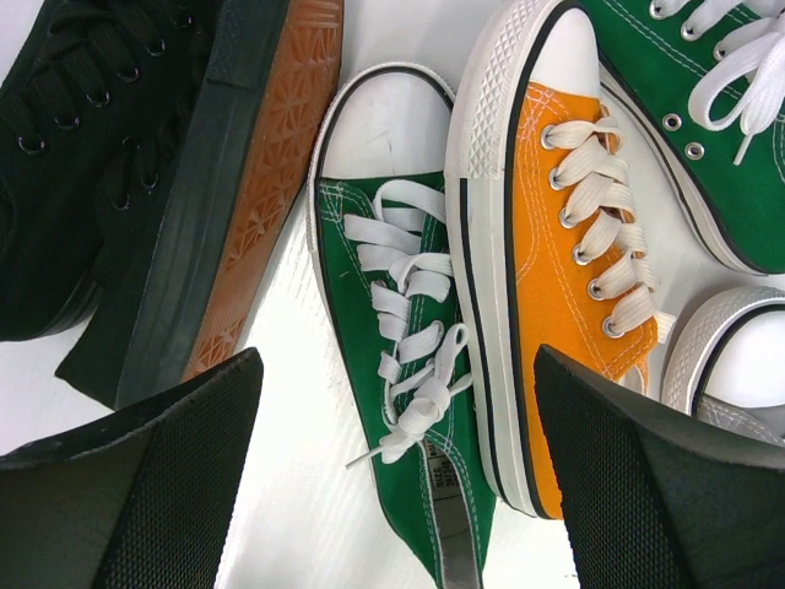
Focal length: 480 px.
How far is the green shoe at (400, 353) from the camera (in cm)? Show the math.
Physical size ≈ 23.6 cm
Edge pixels: (371, 69), (422, 562)
Apparent size = √((422 - 371)² + (562 - 69)²) = 496 px
Depth = focal length · physical size / apparent size = 480 · 23.6 / 496 = 22.8 cm
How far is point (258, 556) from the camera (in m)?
0.291
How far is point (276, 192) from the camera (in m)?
0.214
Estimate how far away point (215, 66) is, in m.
0.168
